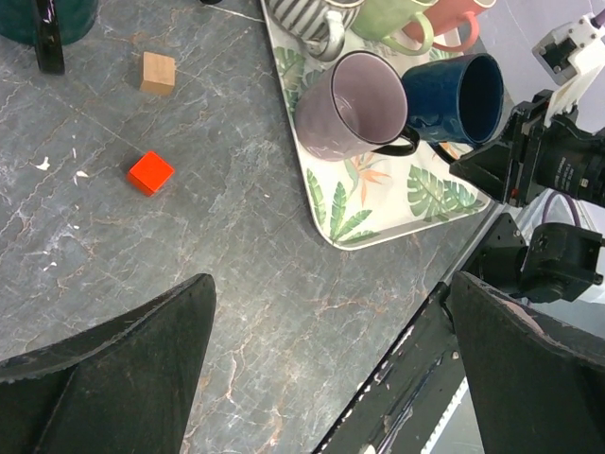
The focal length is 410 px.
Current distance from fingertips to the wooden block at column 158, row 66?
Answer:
284 mm
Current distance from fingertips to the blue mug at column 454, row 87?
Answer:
303 mm
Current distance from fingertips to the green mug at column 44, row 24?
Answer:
266 mm
